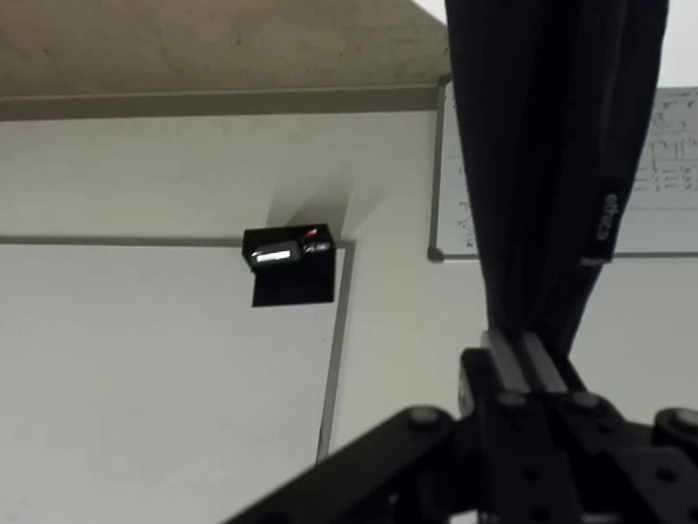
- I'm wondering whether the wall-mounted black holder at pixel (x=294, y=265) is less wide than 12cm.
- Nope.
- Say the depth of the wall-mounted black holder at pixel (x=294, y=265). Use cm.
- 144cm.
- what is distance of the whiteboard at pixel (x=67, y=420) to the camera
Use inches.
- 55in.
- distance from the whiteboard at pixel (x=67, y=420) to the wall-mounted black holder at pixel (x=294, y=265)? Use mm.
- 622mm.
